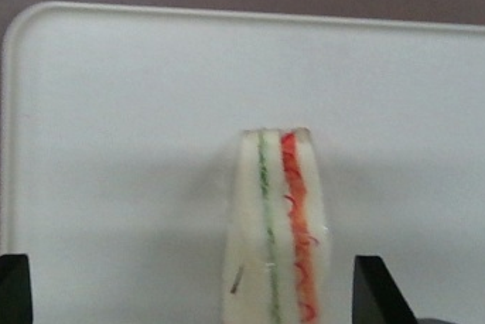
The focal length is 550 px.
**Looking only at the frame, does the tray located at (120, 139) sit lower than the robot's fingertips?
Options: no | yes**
no

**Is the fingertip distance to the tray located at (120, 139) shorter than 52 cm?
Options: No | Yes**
Yes

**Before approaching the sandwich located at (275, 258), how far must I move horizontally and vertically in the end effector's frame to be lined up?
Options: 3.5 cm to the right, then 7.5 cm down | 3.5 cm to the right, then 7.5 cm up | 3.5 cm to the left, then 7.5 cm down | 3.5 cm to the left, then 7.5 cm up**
3.5 cm to the right, then 7.5 cm down

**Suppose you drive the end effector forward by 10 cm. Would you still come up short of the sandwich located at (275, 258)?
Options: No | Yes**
Yes

